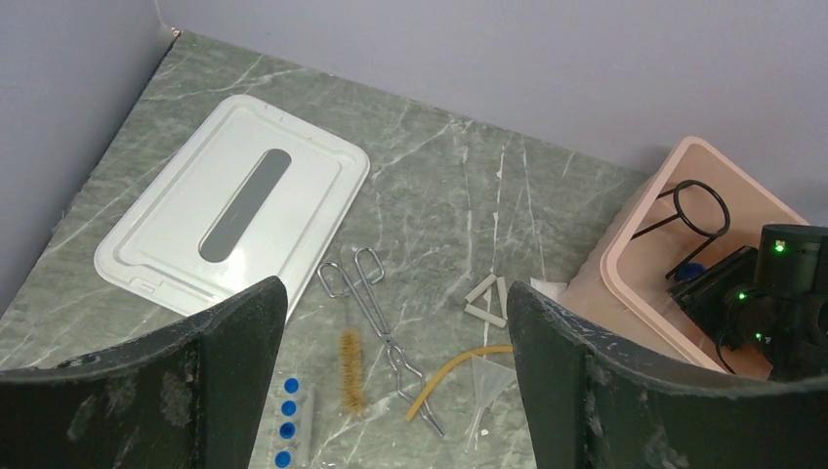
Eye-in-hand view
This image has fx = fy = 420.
sideways move needed to align with the white tray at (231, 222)?
[A] 8.2 inches right [B] 8.2 inches left
=> B
How much does the wrist need to advance for the fingertips to be even with the brown brush?
[A] 5.2 inches [B] 2.9 inches
=> A
How far left/right must the TCP travel to sit in line with the brown brush?
[A] 2.7 inches left [B] 2.7 inches right
=> A
The white tray — depth?
[A] 19.4 inches [B] 38.8 inches [C] 4.9 inches [D] 9.7 inches
=> A
